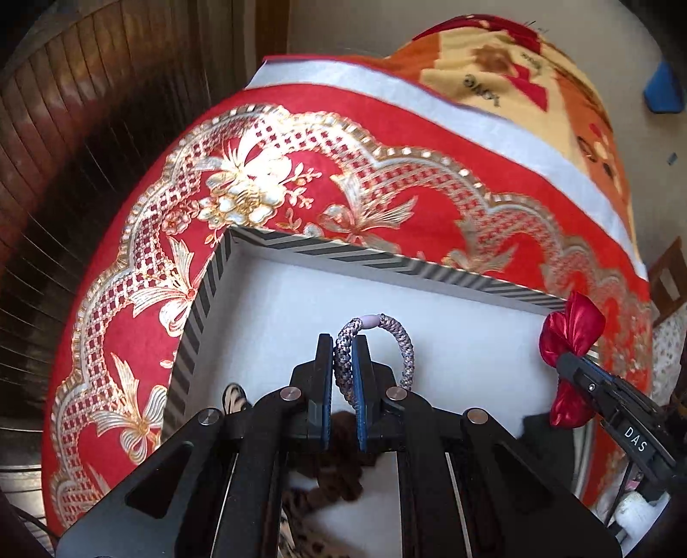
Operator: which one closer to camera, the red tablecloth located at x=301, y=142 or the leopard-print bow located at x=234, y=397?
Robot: leopard-print bow
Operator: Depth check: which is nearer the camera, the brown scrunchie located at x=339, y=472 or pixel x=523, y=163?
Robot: brown scrunchie located at x=339, y=472
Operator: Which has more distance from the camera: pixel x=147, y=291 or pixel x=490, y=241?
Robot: pixel x=490, y=241
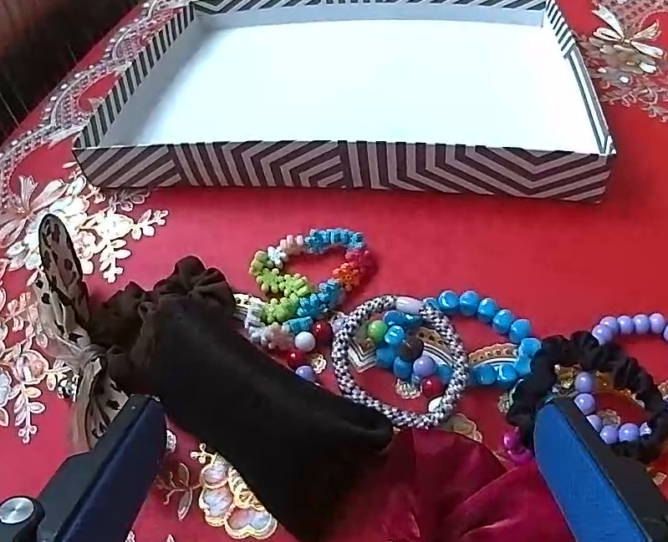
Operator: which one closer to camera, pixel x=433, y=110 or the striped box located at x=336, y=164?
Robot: striped box located at x=336, y=164
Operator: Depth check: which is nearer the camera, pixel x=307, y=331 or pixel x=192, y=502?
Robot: pixel x=192, y=502
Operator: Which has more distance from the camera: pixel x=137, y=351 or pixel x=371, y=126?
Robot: pixel x=371, y=126
